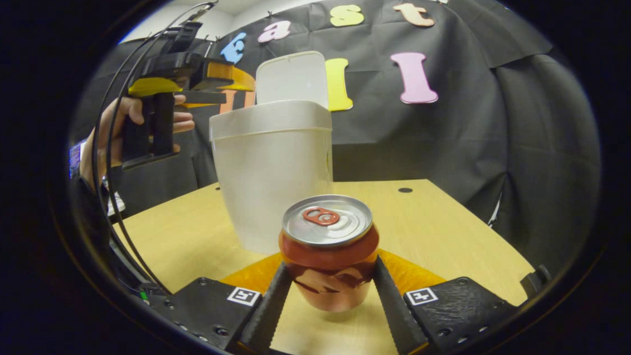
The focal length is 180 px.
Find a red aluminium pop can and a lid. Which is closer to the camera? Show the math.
Red aluminium pop can: pixel (328, 241), depth ≈ 9.3 cm
Lid: pixel (328, 219), depth ≈ 11.5 cm
Depths: 9.3 < 11.5
Closer to the camera: red aluminium pop can
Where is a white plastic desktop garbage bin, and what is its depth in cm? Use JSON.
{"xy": [271, 137], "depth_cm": 24.1}
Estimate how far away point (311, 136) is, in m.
0.255
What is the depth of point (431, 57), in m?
0.545
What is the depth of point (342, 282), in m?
0.094
